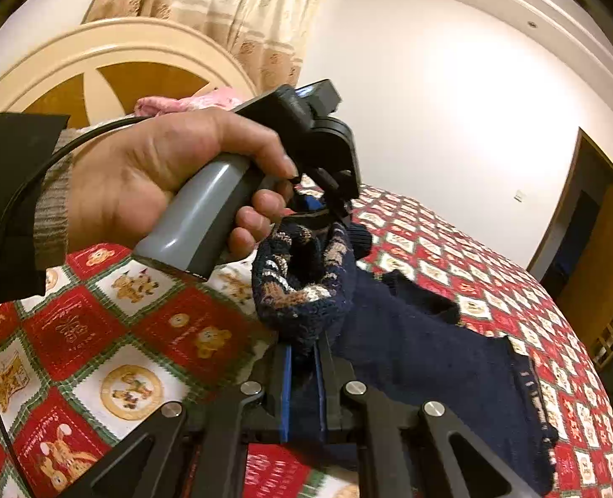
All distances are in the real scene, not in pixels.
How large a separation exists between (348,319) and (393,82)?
2.065m

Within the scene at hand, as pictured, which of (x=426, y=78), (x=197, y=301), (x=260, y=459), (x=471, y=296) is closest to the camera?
(x=260, y=459)

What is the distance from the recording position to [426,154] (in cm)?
178.6

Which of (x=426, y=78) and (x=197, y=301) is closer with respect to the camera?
(x=197, y=301)

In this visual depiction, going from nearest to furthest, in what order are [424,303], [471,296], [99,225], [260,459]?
[99,225], [260,459], [424,303], [471,296]

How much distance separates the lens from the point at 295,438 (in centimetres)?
13.9

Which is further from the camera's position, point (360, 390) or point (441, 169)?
point (441, 169)

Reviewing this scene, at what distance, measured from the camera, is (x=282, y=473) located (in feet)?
0.390

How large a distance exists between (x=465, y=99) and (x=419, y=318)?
212.4cm

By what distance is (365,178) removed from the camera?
6.508 ft

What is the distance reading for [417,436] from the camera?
57 mm

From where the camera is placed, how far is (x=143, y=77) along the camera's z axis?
64.7 cm

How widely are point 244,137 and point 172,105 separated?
0.797 metres

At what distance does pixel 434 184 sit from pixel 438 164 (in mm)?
174

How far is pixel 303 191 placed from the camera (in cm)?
77.3

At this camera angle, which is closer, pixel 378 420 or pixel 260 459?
pixel 378 420

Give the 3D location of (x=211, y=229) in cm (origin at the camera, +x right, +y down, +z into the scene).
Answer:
(-4.6, -1.0, 11.9)

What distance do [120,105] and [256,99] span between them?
909 millimetres

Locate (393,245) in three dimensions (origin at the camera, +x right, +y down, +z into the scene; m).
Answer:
(0.214, -0.011, 0.611)

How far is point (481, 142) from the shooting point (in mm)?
1602

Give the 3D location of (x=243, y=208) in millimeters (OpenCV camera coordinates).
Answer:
(-34, -23, 137)

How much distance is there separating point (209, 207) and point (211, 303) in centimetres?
15.8

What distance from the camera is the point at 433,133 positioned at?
5.609 feet
